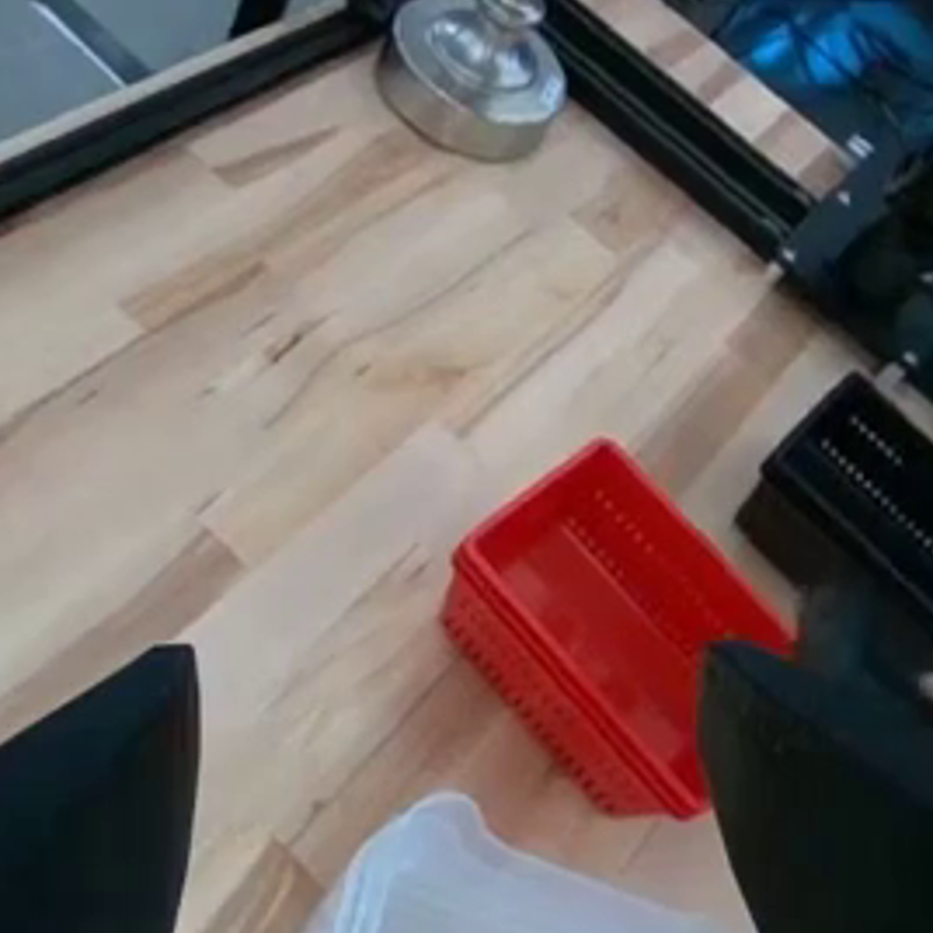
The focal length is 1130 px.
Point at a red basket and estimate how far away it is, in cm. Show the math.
Pixel: (593, 604)
Edges: (530, 723), (719, 554)
Span in pixels = sqrt((719 - 530)^2 + (723 - 554)^2) = 254 px
Actual span ≈ 12.7 cm
Depth = focal length * actual span / span in pixels = 1130 * 12.7 / 254 = 56.5 cm
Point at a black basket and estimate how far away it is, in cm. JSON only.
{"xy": [865, 506], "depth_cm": 62.3}
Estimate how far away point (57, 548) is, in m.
0.503
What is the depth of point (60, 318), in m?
0.569
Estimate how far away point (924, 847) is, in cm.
7.1
